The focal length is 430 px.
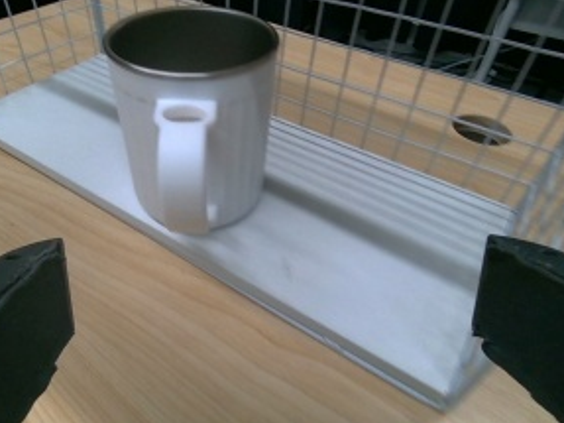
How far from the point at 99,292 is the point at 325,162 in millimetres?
176

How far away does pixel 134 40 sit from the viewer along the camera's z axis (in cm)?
22.4

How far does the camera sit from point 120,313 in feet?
0.74

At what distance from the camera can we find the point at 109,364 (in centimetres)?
20.3

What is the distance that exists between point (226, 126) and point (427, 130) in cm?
24.0

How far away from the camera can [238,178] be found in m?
0.23

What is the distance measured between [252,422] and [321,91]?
311 millimetres

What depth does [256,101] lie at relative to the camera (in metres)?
0.20

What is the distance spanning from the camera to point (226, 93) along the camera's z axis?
188 millimetres

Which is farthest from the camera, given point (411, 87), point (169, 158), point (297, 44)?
point (297, 44)

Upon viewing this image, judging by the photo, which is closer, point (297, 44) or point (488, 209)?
point (488, 209)

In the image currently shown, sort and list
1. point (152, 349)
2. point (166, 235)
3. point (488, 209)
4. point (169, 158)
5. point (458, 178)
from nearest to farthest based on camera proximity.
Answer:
point (169, 158) → point (152, 349) → point (166, 235) → point (488, 209) → point (458, 178)

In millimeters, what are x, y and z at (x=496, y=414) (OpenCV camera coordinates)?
(100, 96, 212)

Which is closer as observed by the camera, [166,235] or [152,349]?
[152,349]

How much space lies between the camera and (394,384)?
21.2 centimetres

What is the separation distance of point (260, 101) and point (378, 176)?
129 millimetres

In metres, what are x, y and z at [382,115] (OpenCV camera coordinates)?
(0.088, -0.086, 0.397)

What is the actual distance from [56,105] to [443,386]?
0.34 m

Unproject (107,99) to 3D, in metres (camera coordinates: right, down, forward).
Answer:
(-0.151, -0.097, 0.356)

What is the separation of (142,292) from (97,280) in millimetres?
29

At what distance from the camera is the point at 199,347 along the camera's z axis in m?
0.22

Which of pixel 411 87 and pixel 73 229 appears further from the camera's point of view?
pixel 411 87

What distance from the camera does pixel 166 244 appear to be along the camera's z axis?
10.06 inches
